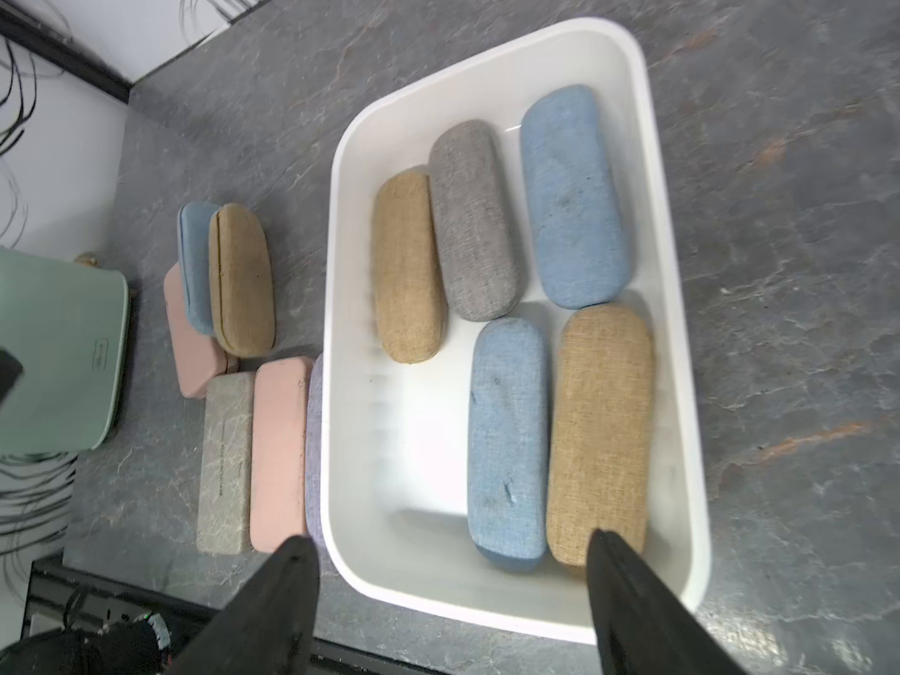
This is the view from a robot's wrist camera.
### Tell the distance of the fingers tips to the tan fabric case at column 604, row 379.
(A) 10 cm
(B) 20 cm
B

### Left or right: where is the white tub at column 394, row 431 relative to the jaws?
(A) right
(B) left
B

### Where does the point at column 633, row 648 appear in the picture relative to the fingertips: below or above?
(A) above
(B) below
B

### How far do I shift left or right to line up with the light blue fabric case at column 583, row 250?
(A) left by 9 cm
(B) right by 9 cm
B

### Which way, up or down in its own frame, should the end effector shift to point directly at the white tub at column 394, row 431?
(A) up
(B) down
B

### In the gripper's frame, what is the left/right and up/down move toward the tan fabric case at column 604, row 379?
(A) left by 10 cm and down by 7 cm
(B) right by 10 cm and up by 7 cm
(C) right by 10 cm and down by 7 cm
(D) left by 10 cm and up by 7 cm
C

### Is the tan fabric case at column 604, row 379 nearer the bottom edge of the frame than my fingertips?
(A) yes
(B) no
B

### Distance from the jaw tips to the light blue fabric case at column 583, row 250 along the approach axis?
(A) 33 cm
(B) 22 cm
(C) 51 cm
B

